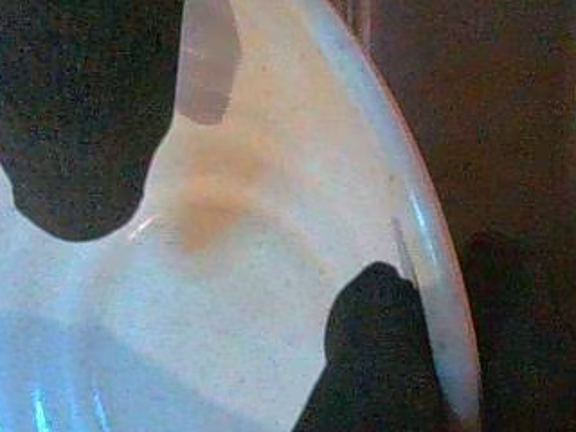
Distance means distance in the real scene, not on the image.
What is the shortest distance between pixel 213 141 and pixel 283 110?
23 mm

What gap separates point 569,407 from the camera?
0.205 ft

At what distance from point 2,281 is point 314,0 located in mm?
118

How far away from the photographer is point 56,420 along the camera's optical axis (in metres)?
0.17

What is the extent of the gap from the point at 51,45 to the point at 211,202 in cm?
5.1

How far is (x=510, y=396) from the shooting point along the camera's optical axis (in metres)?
0.07

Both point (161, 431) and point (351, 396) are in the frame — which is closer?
point (351, 396)

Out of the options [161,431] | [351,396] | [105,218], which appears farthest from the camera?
[161,431]

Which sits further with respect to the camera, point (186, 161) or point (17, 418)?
point (17, 418)

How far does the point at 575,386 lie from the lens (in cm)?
6.5

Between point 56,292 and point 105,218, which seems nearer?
point 105,218

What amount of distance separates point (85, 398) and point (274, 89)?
9.3 centimetres

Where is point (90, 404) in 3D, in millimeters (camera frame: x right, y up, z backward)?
(-44, -43, -170)

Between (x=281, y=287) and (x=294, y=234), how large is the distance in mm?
11

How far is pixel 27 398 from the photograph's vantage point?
0.571 ft

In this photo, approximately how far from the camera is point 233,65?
0.12 metres

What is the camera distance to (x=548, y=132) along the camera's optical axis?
1.594ft

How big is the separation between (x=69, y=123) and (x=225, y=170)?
35 millimetres

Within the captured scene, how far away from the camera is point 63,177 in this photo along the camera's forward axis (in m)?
0.12

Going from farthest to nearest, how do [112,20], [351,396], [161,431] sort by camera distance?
1. [161,431]
2. [112,20]
3. [351,396]

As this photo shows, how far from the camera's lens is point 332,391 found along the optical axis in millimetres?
68

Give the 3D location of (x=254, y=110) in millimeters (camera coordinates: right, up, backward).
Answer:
(-5, 17, -123)

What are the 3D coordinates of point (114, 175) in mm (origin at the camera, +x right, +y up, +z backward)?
(-27, 6, -118)
